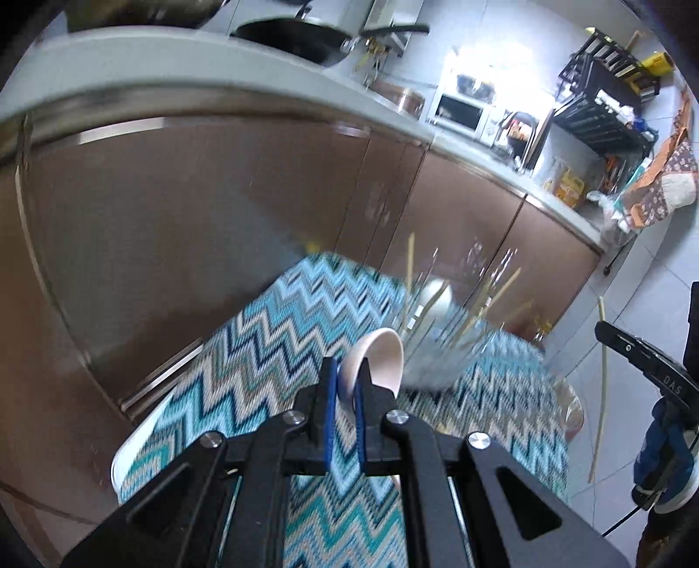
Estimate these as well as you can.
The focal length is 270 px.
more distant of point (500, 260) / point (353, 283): Point (500, 260).
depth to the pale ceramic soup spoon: 14 cm.
